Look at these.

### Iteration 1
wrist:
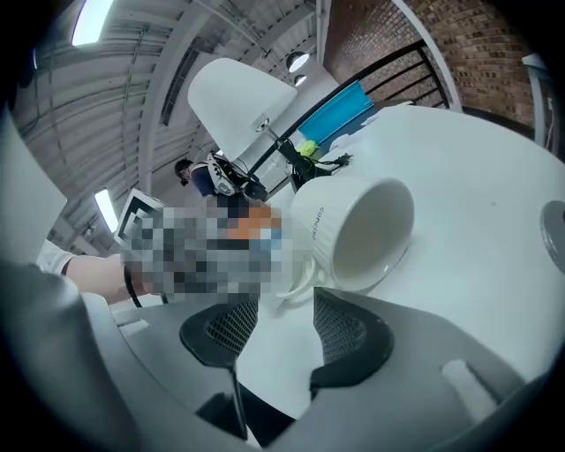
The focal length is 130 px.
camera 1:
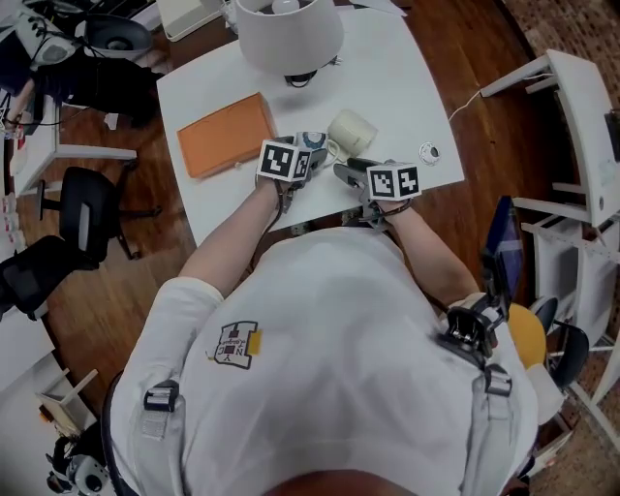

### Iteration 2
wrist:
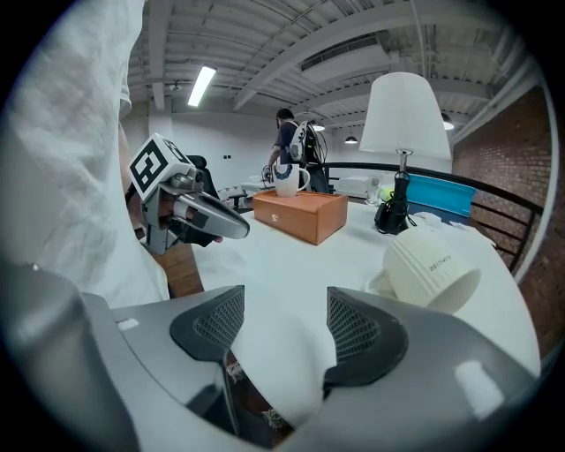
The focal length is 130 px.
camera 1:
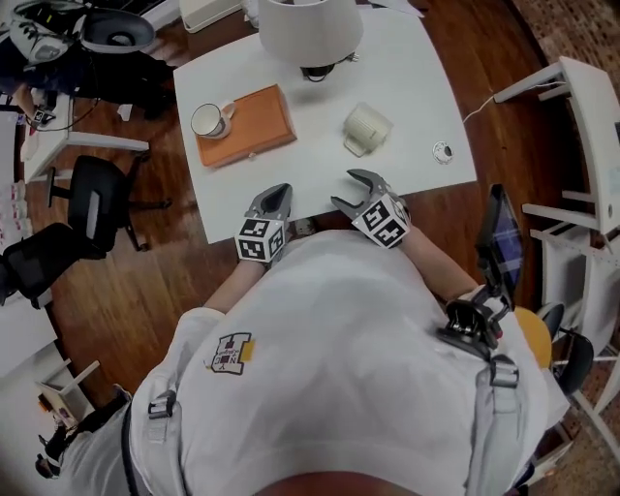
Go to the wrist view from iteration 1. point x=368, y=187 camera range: 6.6 centimeters.
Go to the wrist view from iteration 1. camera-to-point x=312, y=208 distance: 10.4 centimeters.
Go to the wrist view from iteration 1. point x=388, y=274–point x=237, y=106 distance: 30.5 centimeters.
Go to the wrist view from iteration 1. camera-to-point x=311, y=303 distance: 14.0 centimeters.
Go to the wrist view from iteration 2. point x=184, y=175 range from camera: 16.3 centimeters.
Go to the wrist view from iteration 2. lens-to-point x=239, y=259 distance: 24.2 centimeters.
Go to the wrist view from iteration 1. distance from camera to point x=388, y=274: 10.0 centimeters.
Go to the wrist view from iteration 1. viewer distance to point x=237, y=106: 17.1 centimeters.
